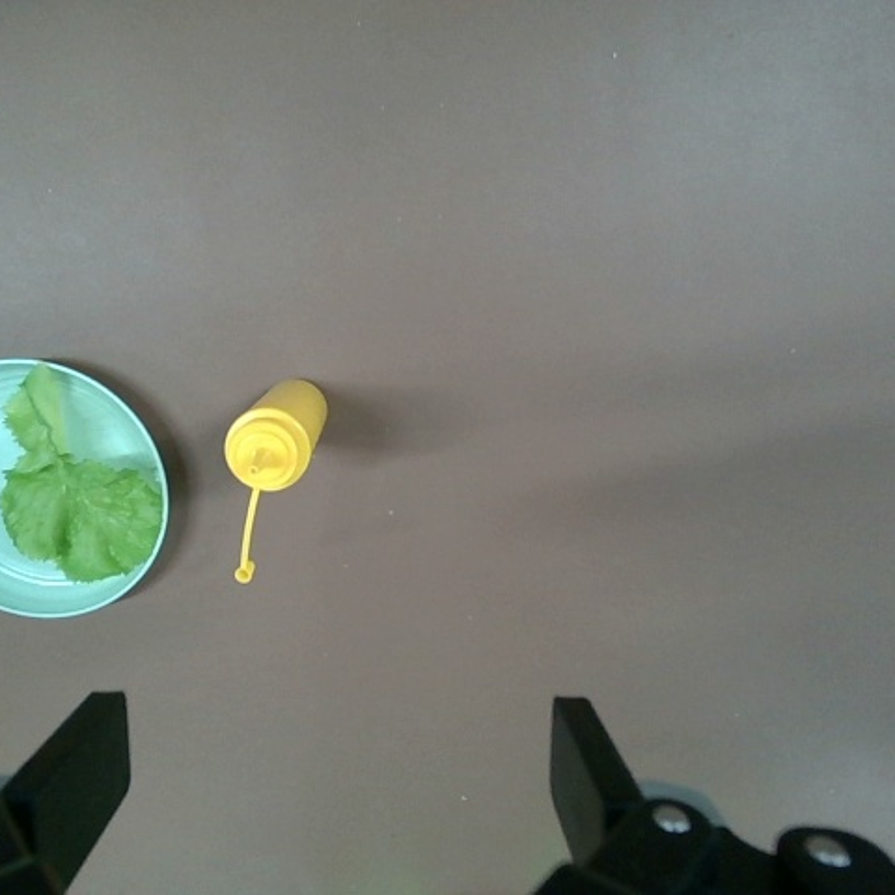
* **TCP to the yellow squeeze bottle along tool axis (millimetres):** 236
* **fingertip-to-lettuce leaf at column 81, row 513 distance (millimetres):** 440
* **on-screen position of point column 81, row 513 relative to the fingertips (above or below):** above
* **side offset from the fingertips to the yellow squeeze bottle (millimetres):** 54 to the left
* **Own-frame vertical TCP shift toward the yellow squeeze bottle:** up
